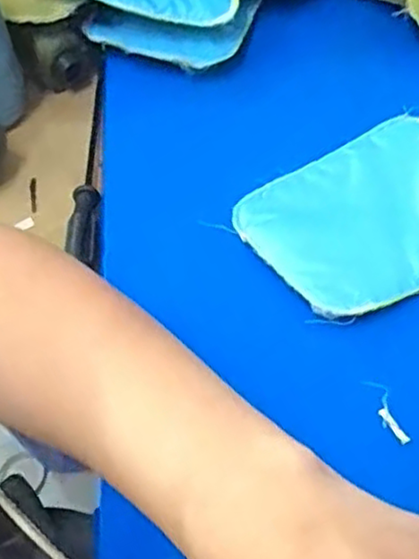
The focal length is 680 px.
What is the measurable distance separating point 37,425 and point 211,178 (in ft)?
1.27

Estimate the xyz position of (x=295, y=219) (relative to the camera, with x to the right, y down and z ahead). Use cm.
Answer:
(6.5, -4.4, 51.7)

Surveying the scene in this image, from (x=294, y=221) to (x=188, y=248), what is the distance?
0.09 meters

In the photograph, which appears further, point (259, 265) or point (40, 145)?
point (40, 145)

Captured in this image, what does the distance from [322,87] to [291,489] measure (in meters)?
0.52

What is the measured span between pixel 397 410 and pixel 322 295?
94mm

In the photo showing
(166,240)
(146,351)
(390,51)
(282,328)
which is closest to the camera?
(146,351)

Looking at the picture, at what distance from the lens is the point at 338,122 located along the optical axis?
652 mm

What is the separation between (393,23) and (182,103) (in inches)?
8.48

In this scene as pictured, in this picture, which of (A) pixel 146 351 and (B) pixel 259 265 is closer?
(A) pixel 146 351

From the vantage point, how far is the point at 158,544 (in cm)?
37.3

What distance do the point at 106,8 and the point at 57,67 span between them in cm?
6.8

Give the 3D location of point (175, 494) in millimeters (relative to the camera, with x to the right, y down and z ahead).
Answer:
(-11, 73, 224)

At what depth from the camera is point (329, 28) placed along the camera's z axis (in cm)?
67.4

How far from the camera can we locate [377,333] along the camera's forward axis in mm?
462

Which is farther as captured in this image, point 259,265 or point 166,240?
point 166,240

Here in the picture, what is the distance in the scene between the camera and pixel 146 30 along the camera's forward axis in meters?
0.62

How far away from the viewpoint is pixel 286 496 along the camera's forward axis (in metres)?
0.21

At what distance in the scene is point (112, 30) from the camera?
0.62 metres

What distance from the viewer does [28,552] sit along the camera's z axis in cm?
44.7

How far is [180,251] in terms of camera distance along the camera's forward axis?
550 millimetres

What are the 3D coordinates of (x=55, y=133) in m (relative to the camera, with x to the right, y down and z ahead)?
(-0.133, -0.125, 0.617)

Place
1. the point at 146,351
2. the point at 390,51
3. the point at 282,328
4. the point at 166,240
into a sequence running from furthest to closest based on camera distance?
the point at 390,51
the point at 166,240
the point at 282,328
the point at 146,351
